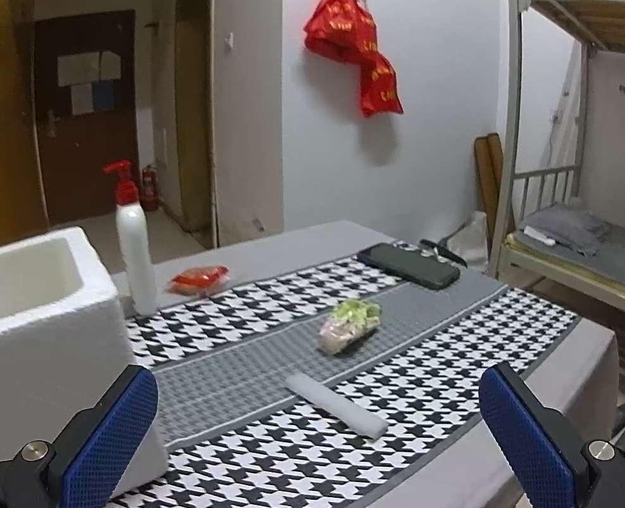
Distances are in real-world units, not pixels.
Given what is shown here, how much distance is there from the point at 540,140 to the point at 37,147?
13.661ft

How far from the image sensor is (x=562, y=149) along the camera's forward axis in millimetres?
1963

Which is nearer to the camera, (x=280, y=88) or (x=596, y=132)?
(x=280, y=88)

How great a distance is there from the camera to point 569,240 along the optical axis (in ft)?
4.543

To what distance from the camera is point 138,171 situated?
11.915 ft

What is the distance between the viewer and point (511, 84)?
124.9 centimetres

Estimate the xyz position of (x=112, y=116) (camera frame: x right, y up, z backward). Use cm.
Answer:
(-196.5, 134.7, -329.7)

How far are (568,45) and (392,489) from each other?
8.249 feet

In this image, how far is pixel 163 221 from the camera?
3326mm

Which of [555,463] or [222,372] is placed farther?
[222,372]

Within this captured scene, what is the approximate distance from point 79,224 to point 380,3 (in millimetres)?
3251

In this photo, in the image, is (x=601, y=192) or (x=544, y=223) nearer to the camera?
(x=544, y=223)

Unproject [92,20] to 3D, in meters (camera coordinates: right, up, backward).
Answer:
(-2.123, 2.241, -2.818)

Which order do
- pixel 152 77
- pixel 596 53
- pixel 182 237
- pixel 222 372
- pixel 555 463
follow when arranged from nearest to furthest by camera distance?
1. pixel 555 463
2. pixel 222 372
3. pixel 596 53
4. pixel 182 237
5. pixel 152 77

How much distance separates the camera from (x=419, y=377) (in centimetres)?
37.6

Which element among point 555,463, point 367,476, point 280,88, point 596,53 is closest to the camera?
point 555,463

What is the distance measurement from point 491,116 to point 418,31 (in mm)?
881

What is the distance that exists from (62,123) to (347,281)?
3688 millimetres

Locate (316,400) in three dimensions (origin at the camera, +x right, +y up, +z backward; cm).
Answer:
(0.3, -13.4, -34.0)

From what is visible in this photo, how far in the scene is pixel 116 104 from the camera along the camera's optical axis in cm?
327.8

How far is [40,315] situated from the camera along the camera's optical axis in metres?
0.174

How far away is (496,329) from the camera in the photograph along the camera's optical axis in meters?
0.446

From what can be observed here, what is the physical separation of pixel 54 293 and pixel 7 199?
6.652 feet
